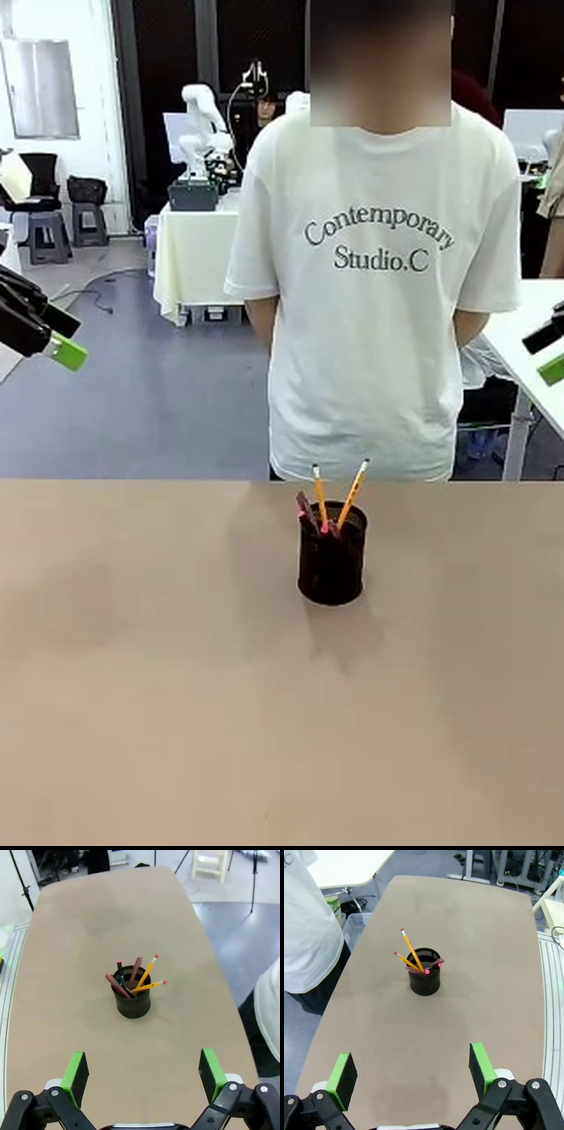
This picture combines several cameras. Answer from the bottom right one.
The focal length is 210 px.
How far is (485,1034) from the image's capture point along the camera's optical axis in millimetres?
506

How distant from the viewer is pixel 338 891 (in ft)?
7.752

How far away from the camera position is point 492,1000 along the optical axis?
55.0 centimetres

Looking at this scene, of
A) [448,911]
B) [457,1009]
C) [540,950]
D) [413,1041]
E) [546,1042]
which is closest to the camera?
[413,1041]

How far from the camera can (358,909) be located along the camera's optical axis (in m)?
2.071

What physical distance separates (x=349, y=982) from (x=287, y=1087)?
1342 mm

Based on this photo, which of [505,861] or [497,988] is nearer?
[497,988]

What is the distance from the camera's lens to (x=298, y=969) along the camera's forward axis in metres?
0.584

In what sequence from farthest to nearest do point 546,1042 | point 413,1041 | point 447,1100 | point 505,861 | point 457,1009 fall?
point 505,861, point 546,1042, point 457,1009, point 413,1041, point 447,1100

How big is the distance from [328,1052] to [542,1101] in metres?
0.525

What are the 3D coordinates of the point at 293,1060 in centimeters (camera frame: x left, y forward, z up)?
(102.2, 138.3, -56.1)

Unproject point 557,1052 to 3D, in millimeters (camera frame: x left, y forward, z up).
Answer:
(-459, 599, -206)

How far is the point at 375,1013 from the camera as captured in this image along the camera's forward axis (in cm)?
54.3

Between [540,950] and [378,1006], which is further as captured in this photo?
[540,950]

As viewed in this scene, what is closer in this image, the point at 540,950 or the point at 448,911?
the point at 448,911

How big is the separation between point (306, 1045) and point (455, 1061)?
1.412 metres

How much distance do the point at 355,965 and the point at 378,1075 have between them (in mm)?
334

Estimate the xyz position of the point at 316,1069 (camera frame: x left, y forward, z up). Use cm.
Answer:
(27.3, 46.9, -20.6)

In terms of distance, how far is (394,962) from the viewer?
2.031 ft

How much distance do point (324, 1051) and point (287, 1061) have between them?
1.283 metres

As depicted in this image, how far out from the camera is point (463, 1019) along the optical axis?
52.9 cm

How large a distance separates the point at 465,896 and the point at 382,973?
0.454 meters

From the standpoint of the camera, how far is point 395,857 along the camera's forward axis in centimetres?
280.8
